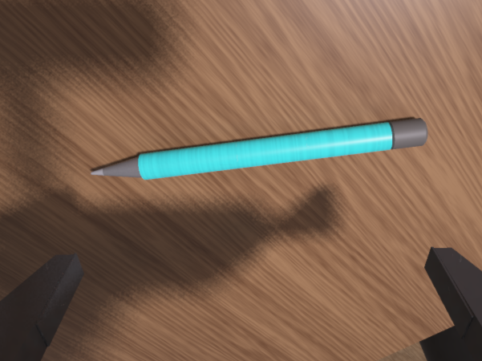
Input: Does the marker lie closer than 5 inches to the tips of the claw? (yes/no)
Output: Yes
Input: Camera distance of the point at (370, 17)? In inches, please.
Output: 5.5 inches
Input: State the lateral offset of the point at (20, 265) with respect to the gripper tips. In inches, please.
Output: Left by 5.0 inches
